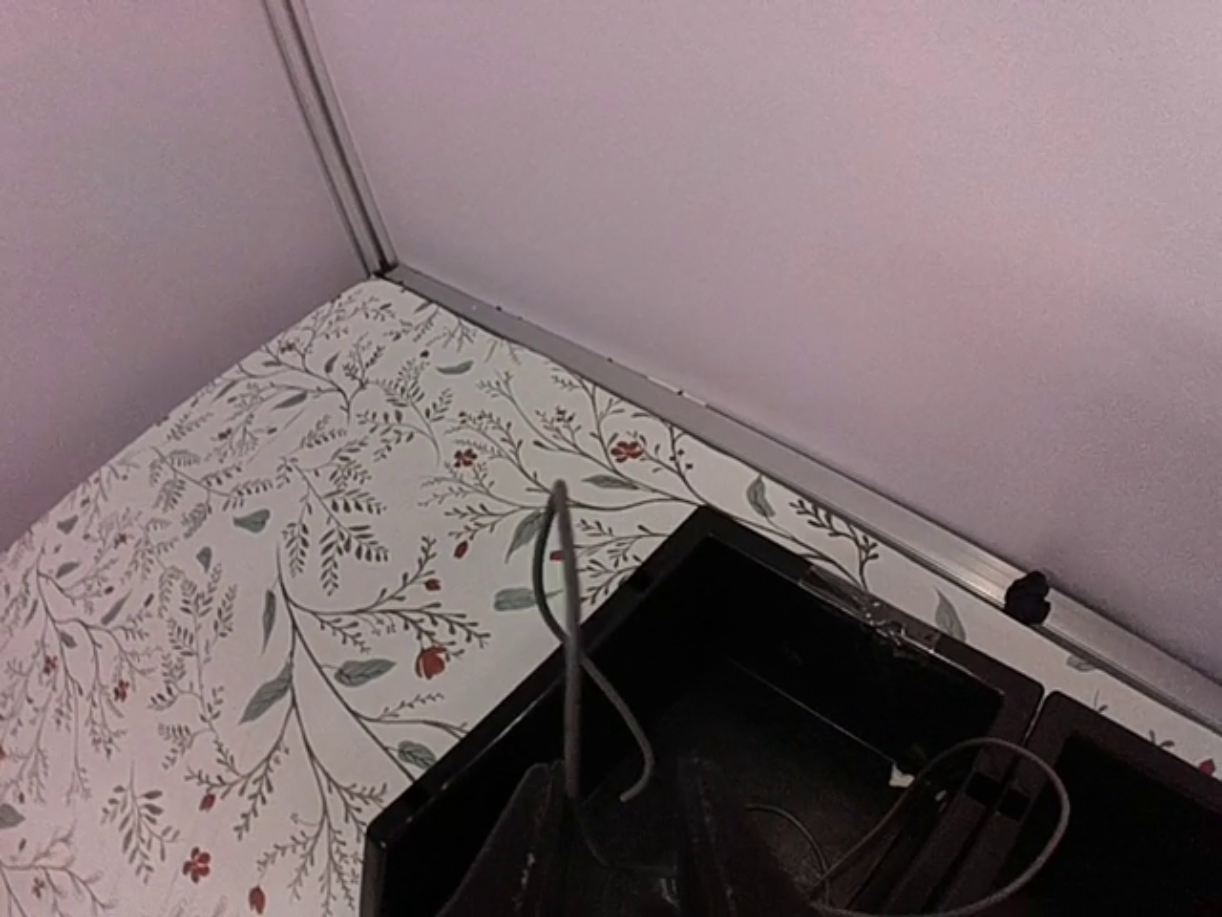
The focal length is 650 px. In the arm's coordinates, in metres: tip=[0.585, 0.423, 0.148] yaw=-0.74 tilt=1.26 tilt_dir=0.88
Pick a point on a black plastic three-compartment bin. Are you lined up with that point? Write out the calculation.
Black plastic three-compartment bin: pixel (760, 667)
Spot straight below the gripper: (687, 897)
Gap right in the picture ~ 0.033 m
Gap up in the picture ~ 0.081 m
Picture right, in the arm's axes = (cos(yaw), sin(yaw)) = (cos(-0.74), sin(-0.74)) = (0.738, -0.674)
Picture up, in the arm's axes = (-sin(yaw), cos(yaw)) = (0.674, 0.738)
Move = gap right * picture right + gap up * picture up = 0.033 * (0.738, -0.674) + 0.081 * (0.674, 0.738) = (0.079, 0.038) m
New position = tip + move = (0.585, 0.423) + (0.079, 0.038) = (0.664, 0.461) m
Distance to move = sqrt(0.079**2 + 0.038**2) = 0.088 m
Lined up (within 0.02 m)? 0.088 >= 0.02, so no
